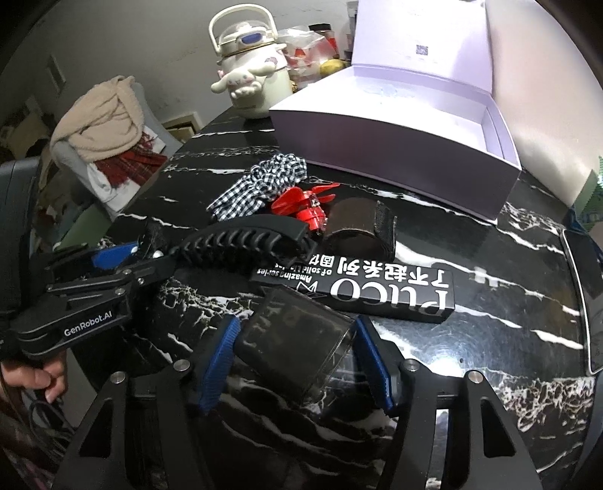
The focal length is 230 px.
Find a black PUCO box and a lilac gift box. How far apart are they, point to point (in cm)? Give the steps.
Black PUCO box: at (403, 291), depth ≈ 11.1 cm
Lilac gift box: at (413, 118), depth ≈ 23.9 cm
Difference across the image ≈ 22.6 cm
Depth difference = 23.9 − 11.1 = 12.8 cm
Total distance = √(difference across the image² + depth difference²) = √(22.6² + 12.8²) = 26.0 cm
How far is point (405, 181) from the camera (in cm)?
17.0
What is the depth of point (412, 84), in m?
0.242
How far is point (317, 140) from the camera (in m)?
0.189
